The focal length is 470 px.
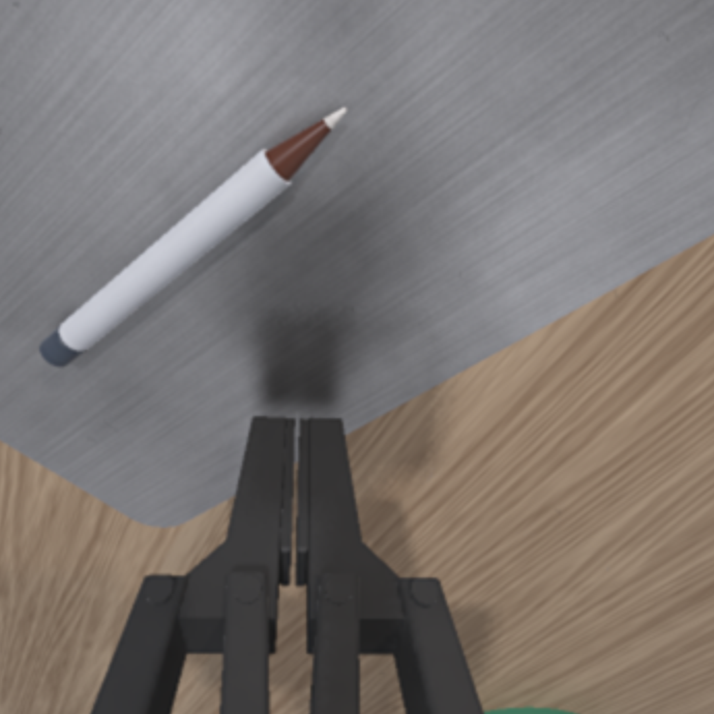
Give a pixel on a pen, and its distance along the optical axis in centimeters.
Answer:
(187,243), 8.9 centimeters

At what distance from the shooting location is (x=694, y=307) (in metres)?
0.118

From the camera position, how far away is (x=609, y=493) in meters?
0.162

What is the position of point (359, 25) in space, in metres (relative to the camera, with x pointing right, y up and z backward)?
(0.000, 0.057, -0.075)

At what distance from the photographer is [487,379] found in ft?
0.422

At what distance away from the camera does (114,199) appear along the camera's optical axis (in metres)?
0.090

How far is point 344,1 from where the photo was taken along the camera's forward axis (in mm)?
73

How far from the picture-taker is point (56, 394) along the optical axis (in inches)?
4.80

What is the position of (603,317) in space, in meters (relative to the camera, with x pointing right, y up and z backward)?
(0.058, 0.011, -0.118)

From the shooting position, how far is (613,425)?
142mm

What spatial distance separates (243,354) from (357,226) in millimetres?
44

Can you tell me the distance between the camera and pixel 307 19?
0.242ft
